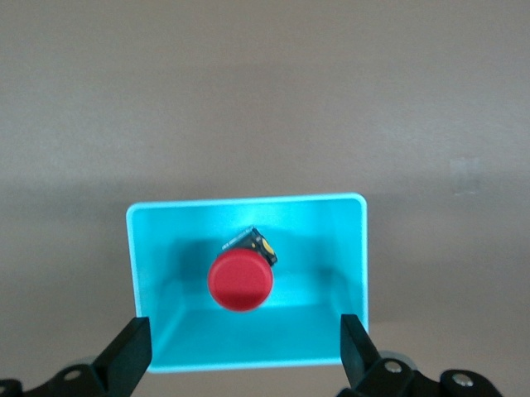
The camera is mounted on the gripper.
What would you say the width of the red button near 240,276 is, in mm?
37 millimetres
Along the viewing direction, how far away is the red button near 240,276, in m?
0.188 metres
